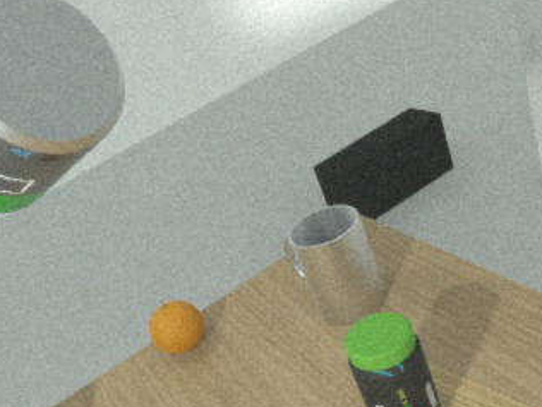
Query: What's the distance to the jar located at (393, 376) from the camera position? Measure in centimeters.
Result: 49.1 cm.
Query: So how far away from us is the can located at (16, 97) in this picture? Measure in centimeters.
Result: Around 27.5 cm.
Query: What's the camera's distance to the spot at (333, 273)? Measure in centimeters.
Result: Roughly 66.5 cm.
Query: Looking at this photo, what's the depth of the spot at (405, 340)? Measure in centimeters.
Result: 49.2 cm or so.
